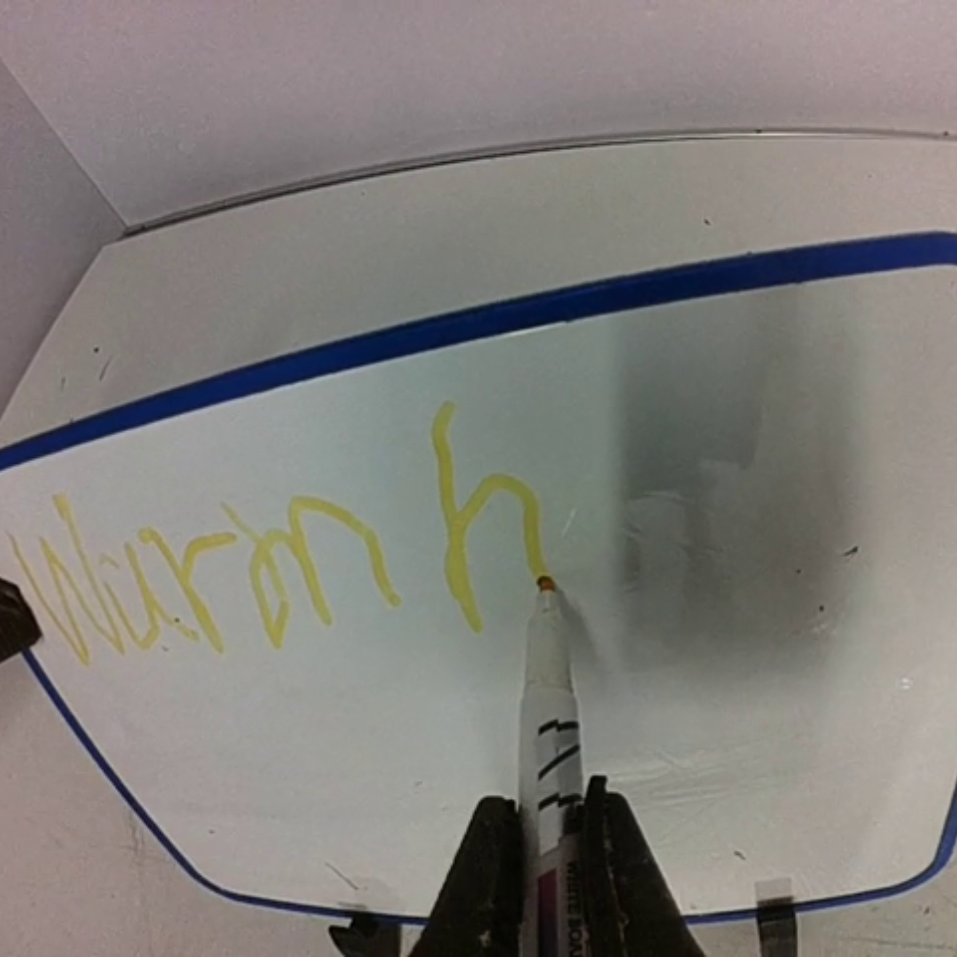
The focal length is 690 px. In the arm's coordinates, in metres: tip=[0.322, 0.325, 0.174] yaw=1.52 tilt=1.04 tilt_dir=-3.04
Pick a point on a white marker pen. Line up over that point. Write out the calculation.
White marker pen: at (547, 698)
Spot straight below the gripper: (644, 838)
Gap right in the image ≈ -0.004 m
Gap up in the image ≈ 0.022 m
Image right, in the arm's axes = (cos(yaw), sin(yaw)) = (cos(1.52), sin(1.52)) = (0.051, 0.999)
Image up, in the arm's axes = (-sin(yaw), cos(yaw)) = (-0.999, 0.051)
Move = gap right * image right + gap up * image up = -0.004 * (0.051, 0.999) + 0.022 * (-0.999, 0.051) = (-0.022, -0.003) m
New position = tip + move = (0.322, 0.325) + (-0.022, -0.003) = (0.300, 0.322) m
Length of the move = sqrt((-0.022)^2 + (-0.003)^2) = 0.022 m
Lined up already (within 0.02 m)? 0.022 >= 0.02, so no
